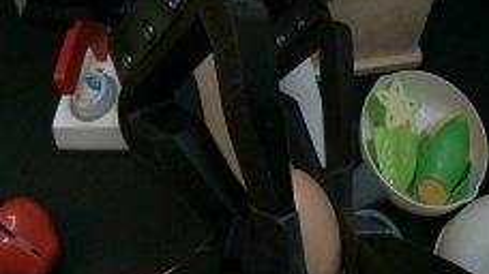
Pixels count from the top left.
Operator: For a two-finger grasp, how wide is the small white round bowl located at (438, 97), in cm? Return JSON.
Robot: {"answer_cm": 11.1}
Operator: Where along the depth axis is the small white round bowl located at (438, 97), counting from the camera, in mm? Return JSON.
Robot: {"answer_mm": 328}
